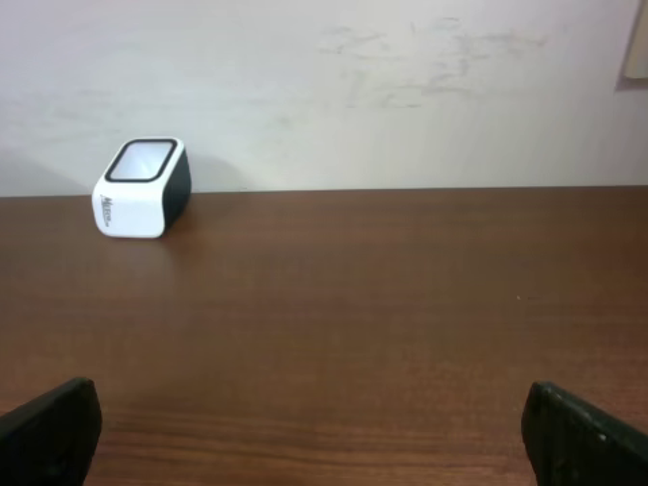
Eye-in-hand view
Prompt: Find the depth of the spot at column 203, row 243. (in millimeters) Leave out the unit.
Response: 506

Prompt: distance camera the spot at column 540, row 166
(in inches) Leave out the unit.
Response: 24

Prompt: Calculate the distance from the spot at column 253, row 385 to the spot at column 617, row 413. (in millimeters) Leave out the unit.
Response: 244

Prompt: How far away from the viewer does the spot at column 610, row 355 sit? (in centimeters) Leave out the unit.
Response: 33

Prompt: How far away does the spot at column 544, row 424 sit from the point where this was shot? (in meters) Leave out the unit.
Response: 0.09

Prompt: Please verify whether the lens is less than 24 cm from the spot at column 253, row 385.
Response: No.

